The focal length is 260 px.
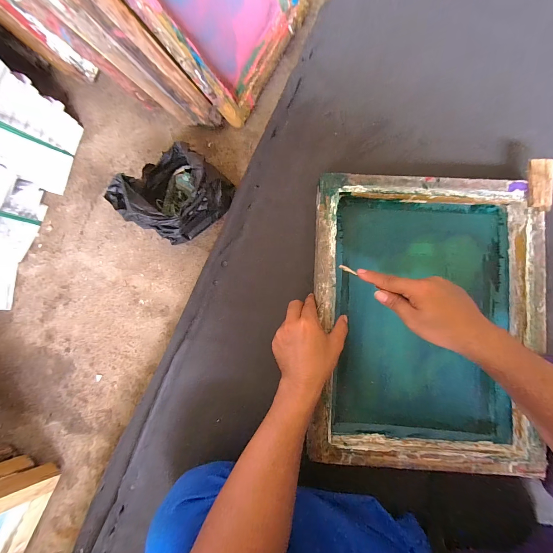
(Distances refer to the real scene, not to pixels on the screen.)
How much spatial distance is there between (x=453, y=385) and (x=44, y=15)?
0.847m

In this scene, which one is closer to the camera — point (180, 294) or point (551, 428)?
point (551, 428)

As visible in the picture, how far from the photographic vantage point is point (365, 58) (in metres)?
0.465

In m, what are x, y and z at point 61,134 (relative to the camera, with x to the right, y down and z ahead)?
(-0.427, -0.282, 0.510)

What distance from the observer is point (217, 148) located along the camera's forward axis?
535mm

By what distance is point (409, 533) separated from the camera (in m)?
0.395

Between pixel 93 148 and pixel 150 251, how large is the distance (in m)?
0.249

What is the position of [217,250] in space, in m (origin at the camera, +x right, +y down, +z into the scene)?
(-0.105, -0.046, 0.455)

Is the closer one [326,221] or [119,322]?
[326,221]

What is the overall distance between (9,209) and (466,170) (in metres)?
0.854

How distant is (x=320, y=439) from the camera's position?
0.404 m

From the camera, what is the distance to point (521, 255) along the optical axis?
0.413 meters

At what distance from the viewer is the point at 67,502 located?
49.4 cm

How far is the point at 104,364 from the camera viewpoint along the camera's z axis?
51.7 centimetres

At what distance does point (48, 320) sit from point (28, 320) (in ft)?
0.133

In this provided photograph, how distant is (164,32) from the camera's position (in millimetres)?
382

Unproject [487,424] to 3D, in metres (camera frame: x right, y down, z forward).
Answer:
(0.348, 0.244, 0.423)

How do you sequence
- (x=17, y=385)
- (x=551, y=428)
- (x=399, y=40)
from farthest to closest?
(x=17, y=385) → (x=399, y=40) → (x=551, y=428)

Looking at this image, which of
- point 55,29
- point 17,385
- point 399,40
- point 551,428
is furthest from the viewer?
point 17,385

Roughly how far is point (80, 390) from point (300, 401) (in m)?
0.464

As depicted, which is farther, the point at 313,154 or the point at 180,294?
the point at 180,294

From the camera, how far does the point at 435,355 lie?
0.439 meters

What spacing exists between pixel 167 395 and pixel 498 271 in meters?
0.607
